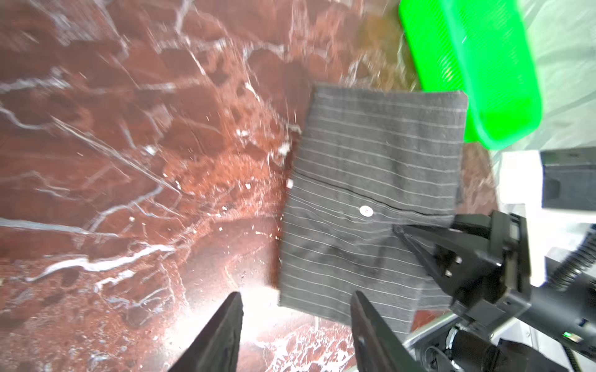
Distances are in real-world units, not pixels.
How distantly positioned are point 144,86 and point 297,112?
0.205 meters

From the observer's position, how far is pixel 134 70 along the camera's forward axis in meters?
0.257

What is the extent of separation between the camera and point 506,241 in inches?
6.90

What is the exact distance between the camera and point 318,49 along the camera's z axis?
363 mm

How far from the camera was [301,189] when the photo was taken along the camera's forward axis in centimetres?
24.0

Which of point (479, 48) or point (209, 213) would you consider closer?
point (209, 213)

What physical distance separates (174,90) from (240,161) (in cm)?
11.7

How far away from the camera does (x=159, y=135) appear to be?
0.856ft

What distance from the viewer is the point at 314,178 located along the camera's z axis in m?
0.234

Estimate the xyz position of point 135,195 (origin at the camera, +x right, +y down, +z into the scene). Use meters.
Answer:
(-0.190, 0.011, 0.246)

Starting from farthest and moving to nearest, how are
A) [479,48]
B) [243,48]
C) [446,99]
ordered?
1. [479,48]
2. [243,48]
3. [446,99]

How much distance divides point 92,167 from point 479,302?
1.289ft

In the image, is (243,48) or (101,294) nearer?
(101,294)

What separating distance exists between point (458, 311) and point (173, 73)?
39.7cm

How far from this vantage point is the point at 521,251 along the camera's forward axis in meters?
0.169

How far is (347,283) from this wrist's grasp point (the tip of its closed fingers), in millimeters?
163

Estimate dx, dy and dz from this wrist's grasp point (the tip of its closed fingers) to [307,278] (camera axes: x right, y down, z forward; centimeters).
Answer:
(1.4, 5.5, 15.9)

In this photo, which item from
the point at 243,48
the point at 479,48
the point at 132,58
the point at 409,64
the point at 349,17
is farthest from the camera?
the point at 479,48

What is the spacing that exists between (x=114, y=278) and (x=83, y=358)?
7.6 centimetres

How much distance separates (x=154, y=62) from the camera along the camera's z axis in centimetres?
26.6

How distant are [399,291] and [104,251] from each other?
323mm

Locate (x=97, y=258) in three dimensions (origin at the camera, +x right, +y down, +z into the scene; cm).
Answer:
(-21.9, 7.5, 22.8)

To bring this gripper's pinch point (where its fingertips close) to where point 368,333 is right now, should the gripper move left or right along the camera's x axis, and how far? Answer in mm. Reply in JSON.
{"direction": "right", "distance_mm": 25}

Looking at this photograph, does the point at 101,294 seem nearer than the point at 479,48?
Yes

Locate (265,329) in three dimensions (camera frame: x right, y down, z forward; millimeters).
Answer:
(-43, 186, 289)

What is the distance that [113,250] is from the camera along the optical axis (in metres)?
0.234

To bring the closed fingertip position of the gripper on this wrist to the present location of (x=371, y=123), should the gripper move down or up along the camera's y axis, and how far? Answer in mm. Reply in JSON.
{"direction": "up", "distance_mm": 112}
